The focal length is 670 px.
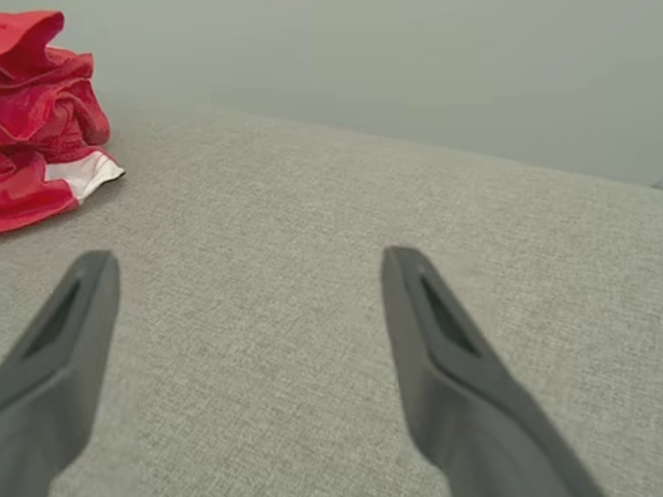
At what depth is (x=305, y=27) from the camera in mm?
772

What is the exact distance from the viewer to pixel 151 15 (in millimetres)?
847

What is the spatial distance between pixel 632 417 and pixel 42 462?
23.9 cm

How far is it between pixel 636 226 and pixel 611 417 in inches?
6.05

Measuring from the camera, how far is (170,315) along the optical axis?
30.3 centimetres

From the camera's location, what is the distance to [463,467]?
0.081 metres

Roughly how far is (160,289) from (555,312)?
18.0 cm

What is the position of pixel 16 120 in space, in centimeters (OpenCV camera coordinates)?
(-18.1, -7.3, 35.9)

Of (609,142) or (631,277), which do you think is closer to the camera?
(631,277)

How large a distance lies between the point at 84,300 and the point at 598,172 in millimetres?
710

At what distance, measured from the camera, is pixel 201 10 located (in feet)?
2.674

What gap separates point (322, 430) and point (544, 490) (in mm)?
187

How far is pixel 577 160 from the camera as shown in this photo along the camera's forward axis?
73.0 cm

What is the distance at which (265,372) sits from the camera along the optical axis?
0.276 m

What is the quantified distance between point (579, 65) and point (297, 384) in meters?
0.536

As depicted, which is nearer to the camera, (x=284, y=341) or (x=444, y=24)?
(x=284, y=341)

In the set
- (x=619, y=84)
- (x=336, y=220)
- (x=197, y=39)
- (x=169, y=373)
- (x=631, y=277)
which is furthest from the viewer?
(x=197, y=39)

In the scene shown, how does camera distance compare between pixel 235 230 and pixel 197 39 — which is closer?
pixel 235 230

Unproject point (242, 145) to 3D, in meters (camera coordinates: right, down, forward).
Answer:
(-0.062, -0.073, 0.464)

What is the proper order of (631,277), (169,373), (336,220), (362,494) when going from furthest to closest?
(336,220) → (631,277) → (169,373) → (362,494)

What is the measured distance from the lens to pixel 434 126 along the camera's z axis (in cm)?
77.3

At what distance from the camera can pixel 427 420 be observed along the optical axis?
8.8 centimetres

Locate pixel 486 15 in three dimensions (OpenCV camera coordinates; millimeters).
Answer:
(154, -234, 689)
